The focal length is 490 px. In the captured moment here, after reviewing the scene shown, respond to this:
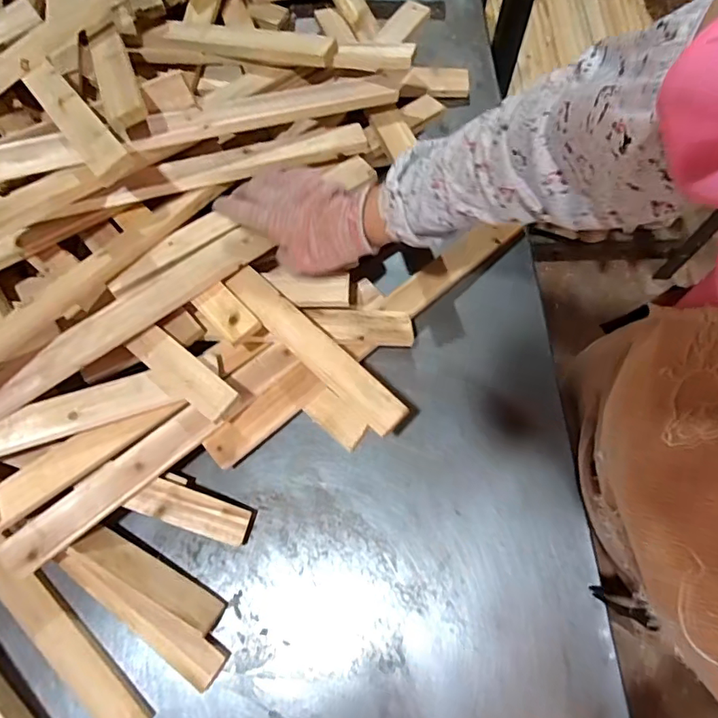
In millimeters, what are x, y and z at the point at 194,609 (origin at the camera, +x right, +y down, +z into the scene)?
(-166, 253, 495)

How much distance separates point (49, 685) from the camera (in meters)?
0.505

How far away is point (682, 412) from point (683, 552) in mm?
61

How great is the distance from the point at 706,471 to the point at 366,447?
0.406 meters

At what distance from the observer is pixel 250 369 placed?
57.2cm

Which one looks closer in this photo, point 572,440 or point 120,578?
point 120,578

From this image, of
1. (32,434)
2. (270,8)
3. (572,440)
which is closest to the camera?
(32,434)

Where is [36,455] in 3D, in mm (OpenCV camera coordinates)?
(-340, 101, 518)

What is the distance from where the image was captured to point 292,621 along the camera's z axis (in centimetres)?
52.1

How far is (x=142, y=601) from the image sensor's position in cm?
50.2

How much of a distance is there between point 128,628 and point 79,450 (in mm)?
193

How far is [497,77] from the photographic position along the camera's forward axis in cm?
75.3

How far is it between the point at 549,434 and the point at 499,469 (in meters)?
0.075

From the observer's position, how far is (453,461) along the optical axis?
0.570m

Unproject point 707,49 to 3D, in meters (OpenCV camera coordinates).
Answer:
(0.124, -0.110, 0.174)

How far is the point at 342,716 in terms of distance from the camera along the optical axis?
0.486 meters

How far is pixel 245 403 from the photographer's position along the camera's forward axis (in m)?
0.563

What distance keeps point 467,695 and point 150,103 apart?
723mm

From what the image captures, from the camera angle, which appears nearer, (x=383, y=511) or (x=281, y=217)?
(x=281, y=217)

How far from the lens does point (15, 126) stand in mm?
614

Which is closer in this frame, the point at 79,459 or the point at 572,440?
the point at 79,459

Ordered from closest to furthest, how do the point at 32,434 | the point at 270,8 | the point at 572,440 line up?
the point at 32,434 < the point at 572,440 < the point at 270,8

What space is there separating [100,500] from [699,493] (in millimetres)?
513
